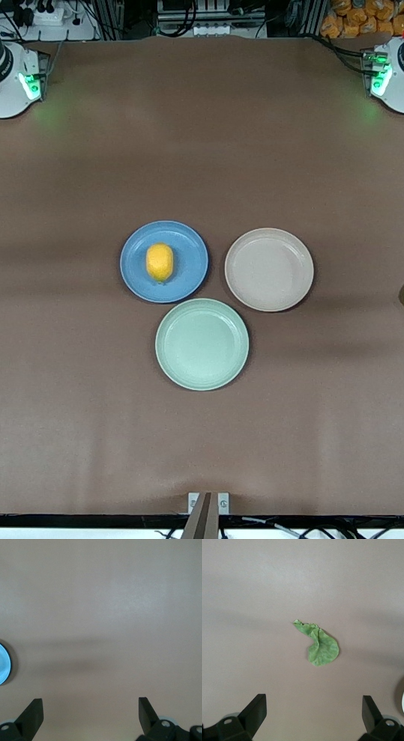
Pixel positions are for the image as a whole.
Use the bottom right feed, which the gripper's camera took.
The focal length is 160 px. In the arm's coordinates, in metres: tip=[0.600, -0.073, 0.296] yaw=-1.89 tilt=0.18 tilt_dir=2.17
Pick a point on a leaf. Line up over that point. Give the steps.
Leaf: pixel (320, 647)
Where the gripper would land: (332, 641)
Gap right in the image ≈ -0.034 m
Gap up in the image ≈ -0.021 m
Image right, in the arm's axes = (cos(yaw), sin(yaw)) = (cos(-1.89), sin(-1.89)) = (-0.314, -0.949)
Image up, in the arm's axes = (-sin(yaw), cos(yaw)) = (0.949, -0.314)
Move = gap right · image right + gap up · image up = -0.034 · (-0.314, -0.949) + (-0.021) · (0.949, -0.314) = (-0.009, 0.039) m
Target = tip + move = (0.600, -0.073) + (-0.009, 0.039) = (0.591, -0.034) m
Length of the move = √((-0.009)² + 0.039²) = 0.040 m
Lined up before moving (within 0.02 m)? 0.040 ≥ 0.02, so no
